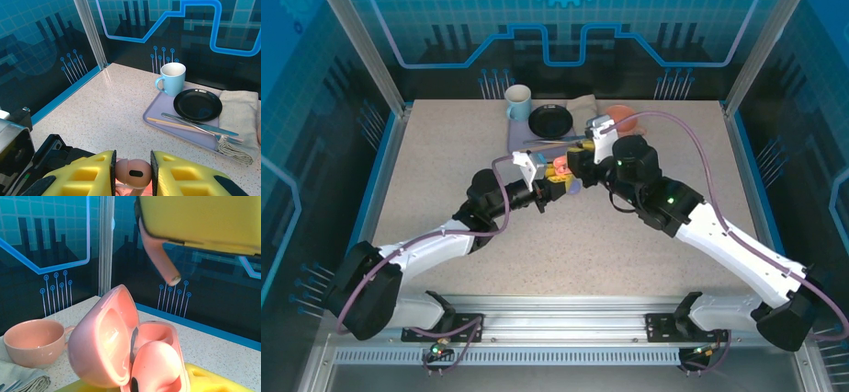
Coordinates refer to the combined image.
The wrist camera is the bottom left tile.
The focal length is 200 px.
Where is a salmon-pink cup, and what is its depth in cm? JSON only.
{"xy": [33, 343], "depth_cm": 47.1}
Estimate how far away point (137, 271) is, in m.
0.786
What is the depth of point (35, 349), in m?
0.385
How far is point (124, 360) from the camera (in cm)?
6.3
